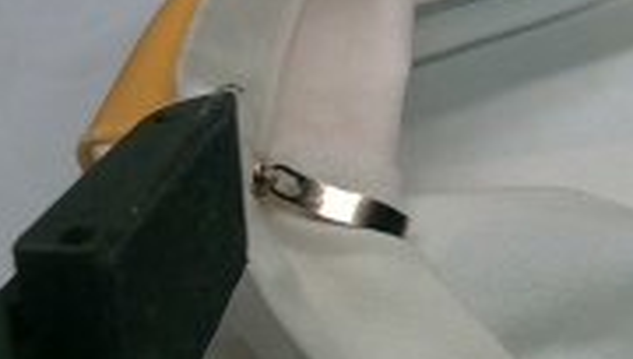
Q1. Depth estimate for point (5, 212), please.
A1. Roughly 23.5 cm from the viewpoint.

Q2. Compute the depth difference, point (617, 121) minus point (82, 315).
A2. Around 15.4 cm deeper.

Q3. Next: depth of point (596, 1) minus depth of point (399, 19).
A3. The gap is 6.1 cm.

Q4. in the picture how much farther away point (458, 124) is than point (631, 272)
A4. Depth difference is 7.3 cm.

